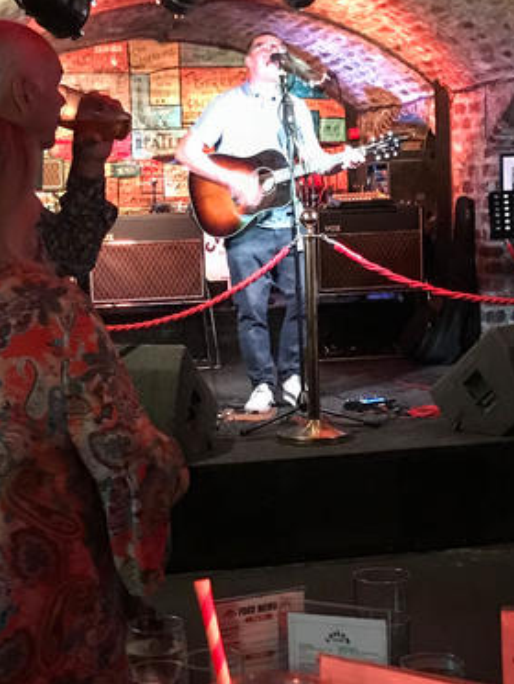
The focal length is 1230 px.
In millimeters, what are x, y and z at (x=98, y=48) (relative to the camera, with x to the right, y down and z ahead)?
(-1539, -2848, 11870)

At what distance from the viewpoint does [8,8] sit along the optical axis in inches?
295

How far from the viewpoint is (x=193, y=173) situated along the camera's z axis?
5955 millimetres

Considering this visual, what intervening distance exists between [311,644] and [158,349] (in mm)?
3375

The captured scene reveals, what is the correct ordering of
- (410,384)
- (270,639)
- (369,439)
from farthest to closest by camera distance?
(410,384) → (369,439) → (270,639)

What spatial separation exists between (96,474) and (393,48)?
8.40 meters

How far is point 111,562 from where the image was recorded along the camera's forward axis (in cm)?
190

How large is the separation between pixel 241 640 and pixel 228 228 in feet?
14.1

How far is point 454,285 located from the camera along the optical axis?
354 inches

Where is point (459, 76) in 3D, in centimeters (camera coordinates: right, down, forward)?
(152, -199, 908)

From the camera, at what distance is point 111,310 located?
8941mm

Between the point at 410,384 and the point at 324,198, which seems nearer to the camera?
the point at 324,198

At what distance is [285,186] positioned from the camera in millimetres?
5816

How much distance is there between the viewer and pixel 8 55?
2536mm

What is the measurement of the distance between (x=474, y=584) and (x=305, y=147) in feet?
6.75

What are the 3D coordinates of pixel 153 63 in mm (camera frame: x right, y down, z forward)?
(-1018, -2739, 12003)

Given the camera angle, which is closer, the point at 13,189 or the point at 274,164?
the point at 13,189

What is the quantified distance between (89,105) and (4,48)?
1.70 ft

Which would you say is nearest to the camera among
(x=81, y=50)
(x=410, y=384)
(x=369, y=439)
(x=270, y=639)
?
(x=270, y=639)

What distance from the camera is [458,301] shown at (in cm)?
852

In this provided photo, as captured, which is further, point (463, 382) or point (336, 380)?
point (336, 380)

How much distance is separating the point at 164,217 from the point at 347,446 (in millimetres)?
4543

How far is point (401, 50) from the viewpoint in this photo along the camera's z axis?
9.62 m
